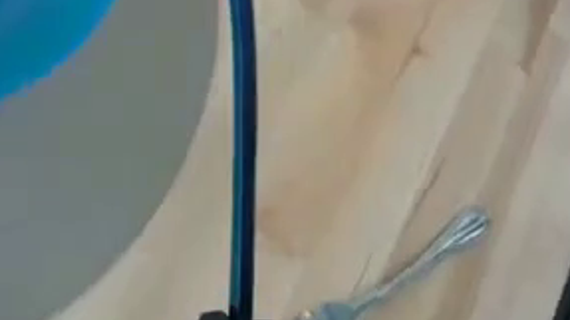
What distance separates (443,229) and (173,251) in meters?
0.18

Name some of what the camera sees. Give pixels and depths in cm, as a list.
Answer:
- fork (396, 287): 35.8 cm

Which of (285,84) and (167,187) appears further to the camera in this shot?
(285,84)

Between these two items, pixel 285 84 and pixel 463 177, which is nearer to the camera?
pixel 285 84

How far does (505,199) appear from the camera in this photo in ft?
1.38

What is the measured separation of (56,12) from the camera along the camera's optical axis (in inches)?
8.87

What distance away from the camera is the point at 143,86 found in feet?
0.88

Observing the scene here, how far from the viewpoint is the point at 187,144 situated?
0.28 m

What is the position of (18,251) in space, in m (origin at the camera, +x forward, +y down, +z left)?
(0.229, 0.034, 0.100)

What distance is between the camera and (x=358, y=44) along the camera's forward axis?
1.216 feet

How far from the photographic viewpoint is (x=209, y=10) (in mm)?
300

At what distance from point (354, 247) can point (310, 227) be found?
1.16 inches

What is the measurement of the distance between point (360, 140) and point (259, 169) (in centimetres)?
6.7

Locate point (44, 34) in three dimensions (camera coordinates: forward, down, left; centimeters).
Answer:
(21.7, -4.3, 8.3)

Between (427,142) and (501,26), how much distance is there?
0.10 m

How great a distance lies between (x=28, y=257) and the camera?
0.23 metres

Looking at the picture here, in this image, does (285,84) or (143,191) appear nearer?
(143,191)

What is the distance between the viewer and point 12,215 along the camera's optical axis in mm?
230
